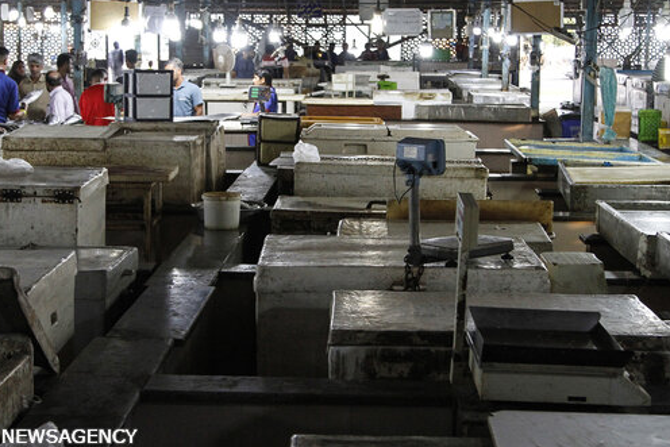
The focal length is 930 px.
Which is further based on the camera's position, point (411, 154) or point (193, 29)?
point (193, 29)

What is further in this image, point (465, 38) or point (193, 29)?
point (465, 38)

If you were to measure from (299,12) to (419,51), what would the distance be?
517 centimetres

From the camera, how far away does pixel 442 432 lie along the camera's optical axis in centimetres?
351

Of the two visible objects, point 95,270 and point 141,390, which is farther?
point 95,270

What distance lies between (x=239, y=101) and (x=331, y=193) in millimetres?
8855

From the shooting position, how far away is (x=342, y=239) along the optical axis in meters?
5.07

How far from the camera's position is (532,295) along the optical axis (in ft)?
13.2

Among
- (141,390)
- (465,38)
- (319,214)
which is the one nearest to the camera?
(141,390)

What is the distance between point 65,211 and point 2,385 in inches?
87.3

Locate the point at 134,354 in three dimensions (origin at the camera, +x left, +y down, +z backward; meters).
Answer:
(0.89, 0.58, -4.12)

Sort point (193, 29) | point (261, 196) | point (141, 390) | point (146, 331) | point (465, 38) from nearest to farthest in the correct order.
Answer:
point (141, 390) < point (146, 331) < point (261, 196) < point (193, 29) < point (465, 38)

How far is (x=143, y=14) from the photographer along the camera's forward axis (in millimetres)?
16298

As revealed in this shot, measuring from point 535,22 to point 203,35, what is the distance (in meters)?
13.8

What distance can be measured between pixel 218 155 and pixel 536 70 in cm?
988

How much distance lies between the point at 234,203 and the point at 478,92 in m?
11.2

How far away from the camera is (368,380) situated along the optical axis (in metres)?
3.71

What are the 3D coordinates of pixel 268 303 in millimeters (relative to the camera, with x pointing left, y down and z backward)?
(324, 386, -4497)

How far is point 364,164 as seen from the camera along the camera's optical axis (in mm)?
6967

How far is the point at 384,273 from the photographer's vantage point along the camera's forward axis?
14.5ft

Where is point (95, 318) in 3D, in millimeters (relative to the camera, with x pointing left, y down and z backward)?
(1262, 498, -4856)

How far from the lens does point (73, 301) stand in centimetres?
442

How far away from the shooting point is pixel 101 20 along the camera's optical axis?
43.8ft
